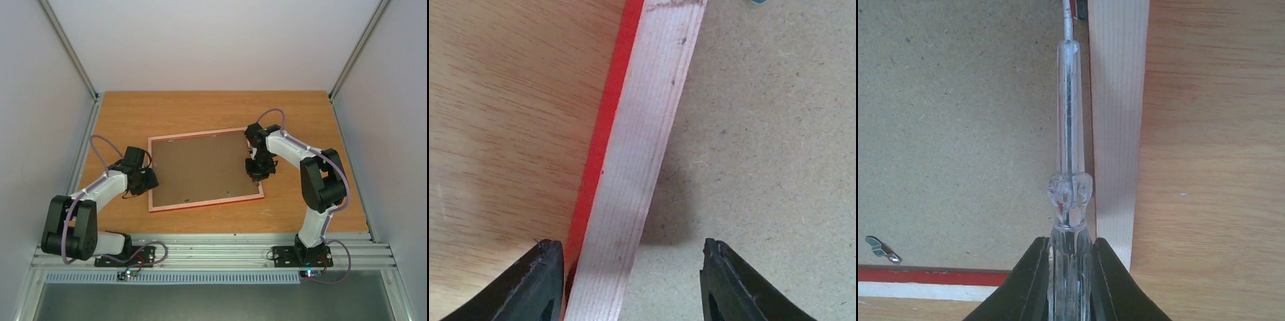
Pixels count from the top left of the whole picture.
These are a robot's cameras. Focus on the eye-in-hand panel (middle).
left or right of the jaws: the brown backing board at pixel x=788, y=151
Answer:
right
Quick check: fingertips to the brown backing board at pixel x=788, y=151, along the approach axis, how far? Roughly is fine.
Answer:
around 0.04m
